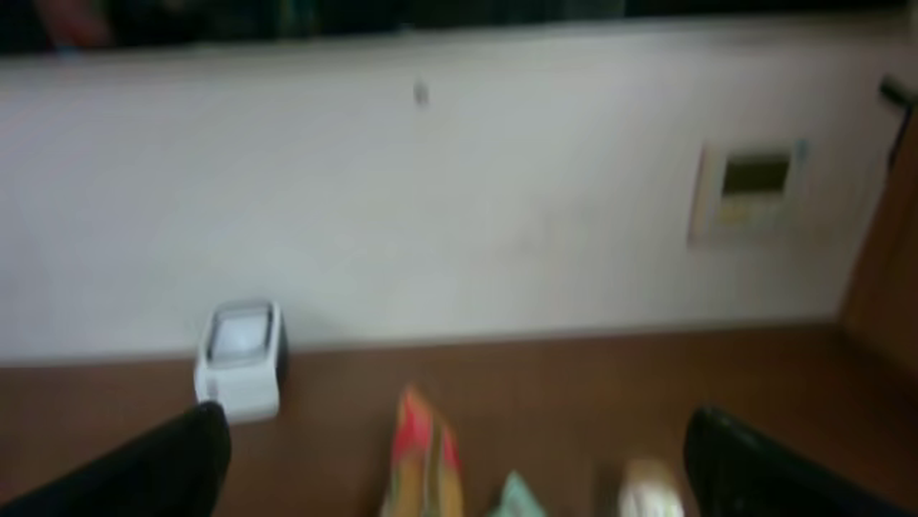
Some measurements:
How wide is the small panel from the gripper's point of view?
A: 5 in
B: 8 in
Answer: A
How far do you reckon the small panel @ [753, 181] is from the scanner @ [240, 358]?
A: 26 in
B: 45 in
C: 79 in
D: 15 in
Answer: A
What depth does the camera see the scanner at?
A: 12 in
B: 21 in
Answer: B
